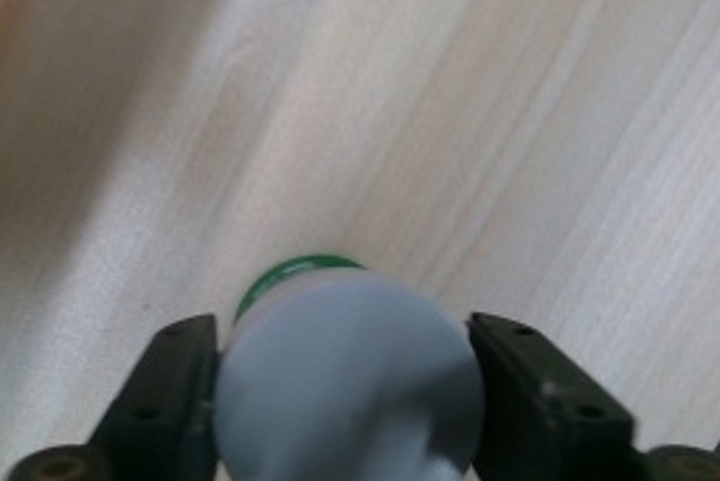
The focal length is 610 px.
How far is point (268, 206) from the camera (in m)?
0.138
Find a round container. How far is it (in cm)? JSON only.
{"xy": [347, 395], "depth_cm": 8.9}
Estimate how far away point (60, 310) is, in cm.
13.9
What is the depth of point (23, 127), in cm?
13.1
